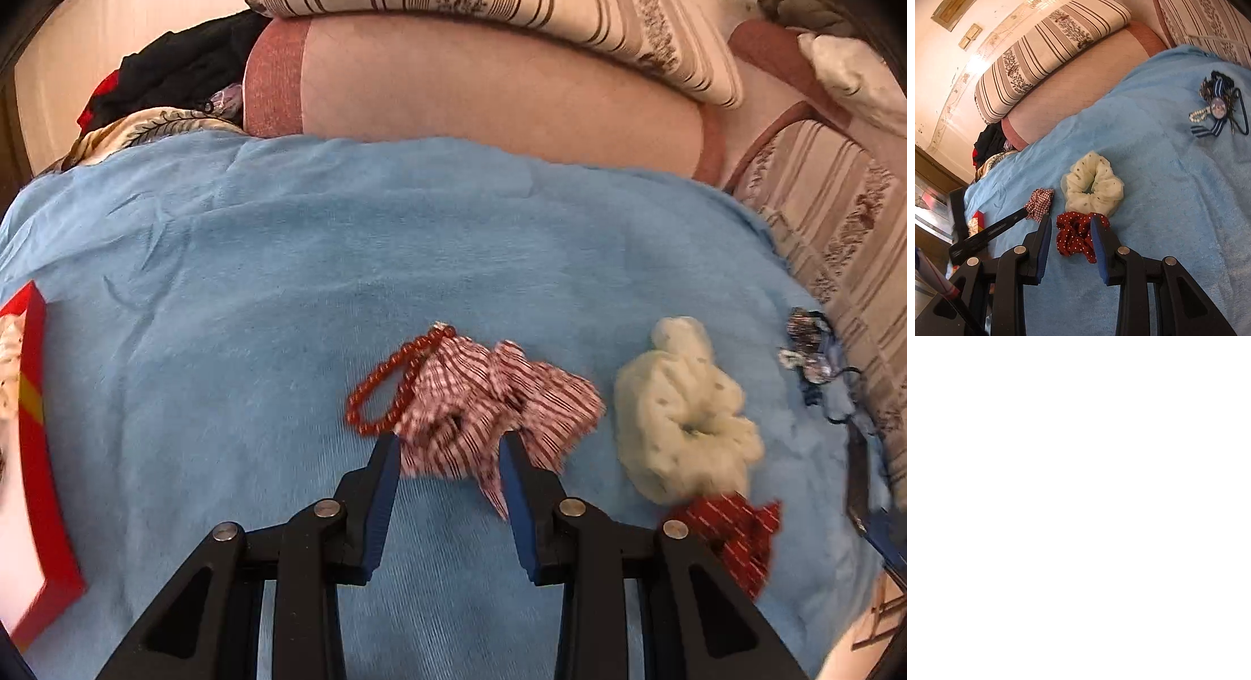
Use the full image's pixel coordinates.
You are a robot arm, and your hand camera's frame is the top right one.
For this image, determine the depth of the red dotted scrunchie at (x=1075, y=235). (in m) 0.199 m
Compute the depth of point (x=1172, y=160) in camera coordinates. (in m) 0.209 m
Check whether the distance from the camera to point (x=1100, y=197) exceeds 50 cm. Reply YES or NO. NO
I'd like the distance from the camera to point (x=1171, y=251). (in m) 0.141 m
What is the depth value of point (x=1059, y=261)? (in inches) 8.6 in
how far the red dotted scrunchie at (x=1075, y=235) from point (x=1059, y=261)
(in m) 0.065 m
